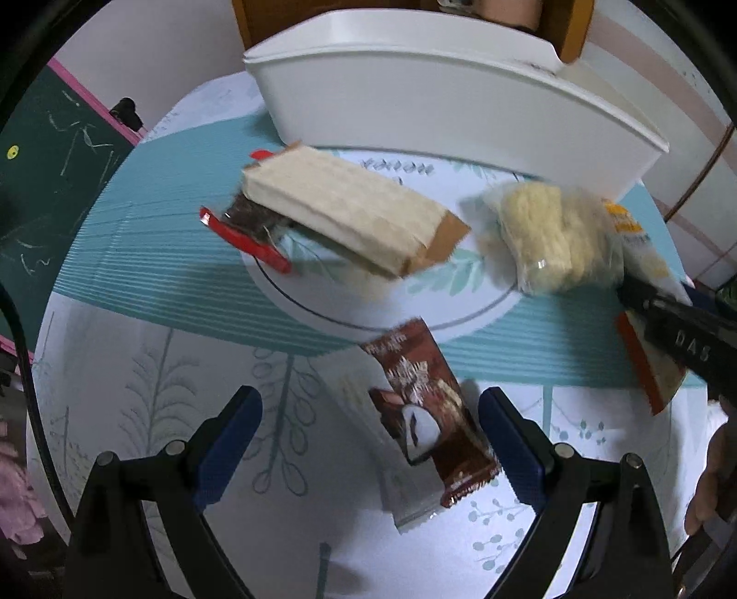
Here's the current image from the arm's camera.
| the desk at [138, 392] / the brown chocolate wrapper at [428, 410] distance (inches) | 6 |
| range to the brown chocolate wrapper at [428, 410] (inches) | 4 |
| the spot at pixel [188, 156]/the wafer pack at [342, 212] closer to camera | wafer pack at [342, 212] |
